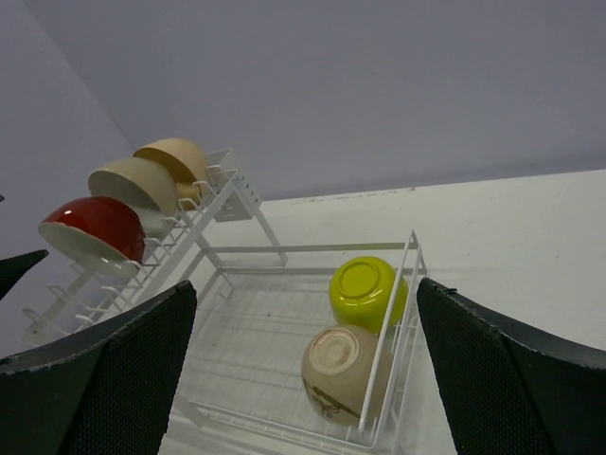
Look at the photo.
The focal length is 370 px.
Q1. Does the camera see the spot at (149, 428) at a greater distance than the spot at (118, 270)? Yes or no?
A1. No.

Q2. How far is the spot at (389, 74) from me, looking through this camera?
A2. Around 25.2 inches.

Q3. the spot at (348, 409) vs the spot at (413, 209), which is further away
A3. The more distant is the spot at (413, 209).

